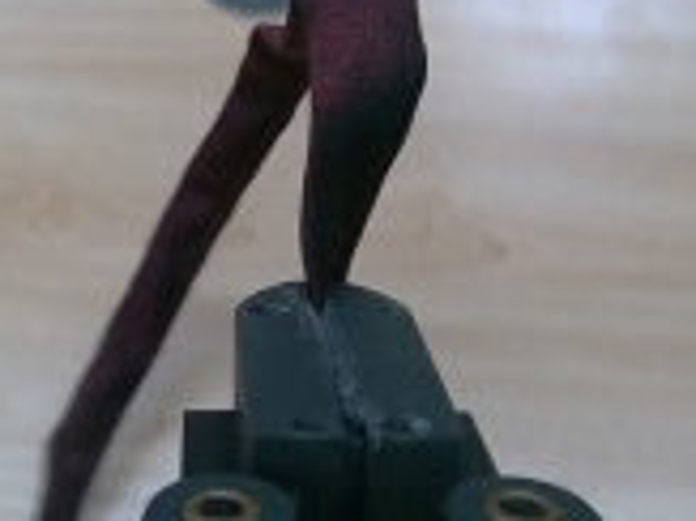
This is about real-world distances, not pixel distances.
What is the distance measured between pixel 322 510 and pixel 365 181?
41 mm

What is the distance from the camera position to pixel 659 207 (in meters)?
0.259

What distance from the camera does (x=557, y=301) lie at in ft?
0.802

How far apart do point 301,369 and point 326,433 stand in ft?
0.044

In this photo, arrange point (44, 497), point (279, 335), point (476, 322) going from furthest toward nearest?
point (476, 322)
point (44, 497)
point (279, 335)

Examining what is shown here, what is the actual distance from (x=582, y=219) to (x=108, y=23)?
0.158 m

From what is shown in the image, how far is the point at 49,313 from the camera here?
242 mm

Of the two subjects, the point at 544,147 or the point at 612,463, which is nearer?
the point at 612,463

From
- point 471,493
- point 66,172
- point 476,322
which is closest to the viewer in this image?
point 471,493

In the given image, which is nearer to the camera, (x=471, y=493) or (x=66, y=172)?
(x=471, y=493)

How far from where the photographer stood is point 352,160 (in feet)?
0.339

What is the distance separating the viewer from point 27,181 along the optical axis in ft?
0.868

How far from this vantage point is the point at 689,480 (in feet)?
0.723

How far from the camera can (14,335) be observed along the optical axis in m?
0.239

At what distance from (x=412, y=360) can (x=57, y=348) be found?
0.164m

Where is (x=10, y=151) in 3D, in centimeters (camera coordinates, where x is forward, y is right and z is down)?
(27.0, -10.1, -3.3)

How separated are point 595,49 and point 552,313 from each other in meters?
0.091

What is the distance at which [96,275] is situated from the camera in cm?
24.9

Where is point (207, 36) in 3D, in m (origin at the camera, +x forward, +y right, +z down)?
(0.292, -0.045, -0.070)

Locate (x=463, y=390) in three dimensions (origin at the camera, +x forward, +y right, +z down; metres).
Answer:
(0.232, 0.028, 0.032)

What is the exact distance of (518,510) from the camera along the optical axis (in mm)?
77

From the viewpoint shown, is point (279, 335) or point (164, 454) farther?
point (164, 454)

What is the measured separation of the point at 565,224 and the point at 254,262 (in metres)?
0.084
